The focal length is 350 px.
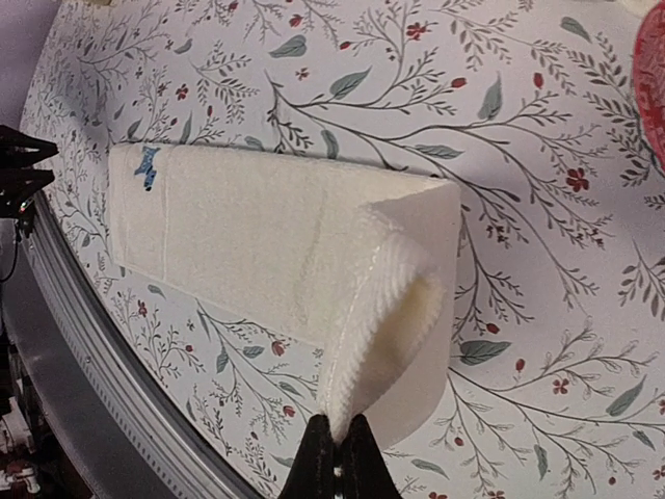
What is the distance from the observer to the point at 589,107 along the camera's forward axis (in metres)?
0.16

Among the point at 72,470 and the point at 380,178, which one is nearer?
the point at 380,178

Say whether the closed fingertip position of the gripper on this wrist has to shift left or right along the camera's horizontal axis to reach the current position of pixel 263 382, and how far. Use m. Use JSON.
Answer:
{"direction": "left", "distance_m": 0.061}

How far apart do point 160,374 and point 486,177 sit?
366 millimetres

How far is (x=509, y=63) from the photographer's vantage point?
0.18 meters

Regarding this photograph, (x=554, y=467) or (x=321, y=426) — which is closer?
(x=321, y=426)

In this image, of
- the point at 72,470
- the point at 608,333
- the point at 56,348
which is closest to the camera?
the point at 608,333

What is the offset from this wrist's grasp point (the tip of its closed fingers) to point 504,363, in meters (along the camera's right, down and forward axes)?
(0.105, 0.021, 0.103)

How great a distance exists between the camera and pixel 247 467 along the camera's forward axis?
300mm

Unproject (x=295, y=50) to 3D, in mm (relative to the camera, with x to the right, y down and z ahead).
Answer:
(-29, -147, 238)

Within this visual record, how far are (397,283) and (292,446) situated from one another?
25.8 cm

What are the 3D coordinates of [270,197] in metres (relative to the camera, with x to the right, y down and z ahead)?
(-0.046, -0.036, 0.253)

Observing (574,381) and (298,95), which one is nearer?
(574,381)

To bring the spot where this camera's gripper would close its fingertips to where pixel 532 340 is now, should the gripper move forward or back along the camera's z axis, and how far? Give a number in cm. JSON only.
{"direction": "forward", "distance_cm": 9.5}

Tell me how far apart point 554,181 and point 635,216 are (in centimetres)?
5.7

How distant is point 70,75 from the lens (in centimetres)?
40.8

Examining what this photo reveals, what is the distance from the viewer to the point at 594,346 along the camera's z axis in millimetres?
171

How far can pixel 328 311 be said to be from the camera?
0.802 ft

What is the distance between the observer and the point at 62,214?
42.5 centimetres

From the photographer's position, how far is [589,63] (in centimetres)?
15.6

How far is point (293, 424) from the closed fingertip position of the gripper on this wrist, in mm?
203

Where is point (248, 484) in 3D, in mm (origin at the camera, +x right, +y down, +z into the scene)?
(-89, 248, 304)

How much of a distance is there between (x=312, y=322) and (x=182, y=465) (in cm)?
29.1

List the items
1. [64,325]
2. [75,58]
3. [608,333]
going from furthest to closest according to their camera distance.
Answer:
[64,325], [75,58], [608,333]

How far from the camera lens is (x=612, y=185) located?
0.525 feet

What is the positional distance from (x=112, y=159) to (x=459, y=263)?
0.35 metres

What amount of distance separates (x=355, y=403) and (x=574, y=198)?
0.566 feet
